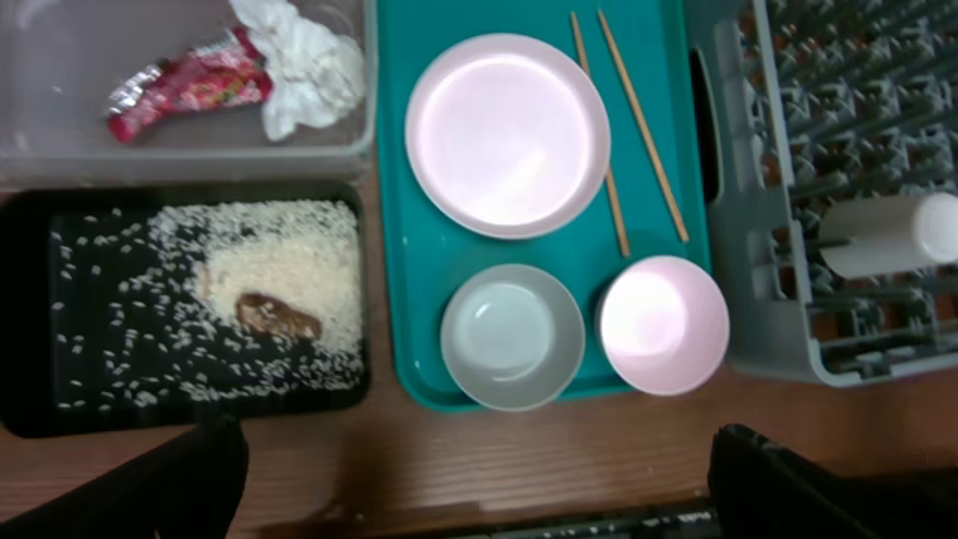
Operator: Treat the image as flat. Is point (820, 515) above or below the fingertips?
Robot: below
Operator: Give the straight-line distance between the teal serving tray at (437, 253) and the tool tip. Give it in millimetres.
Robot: 351mm
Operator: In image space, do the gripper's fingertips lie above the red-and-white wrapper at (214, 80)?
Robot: no
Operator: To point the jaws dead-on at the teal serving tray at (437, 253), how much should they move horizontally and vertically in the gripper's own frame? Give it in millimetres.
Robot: 39mm to the left, 108mm down
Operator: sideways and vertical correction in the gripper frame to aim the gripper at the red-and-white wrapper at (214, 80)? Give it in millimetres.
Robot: 219mm to the left, 39mm up
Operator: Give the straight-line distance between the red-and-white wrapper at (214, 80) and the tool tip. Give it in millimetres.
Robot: 419mm
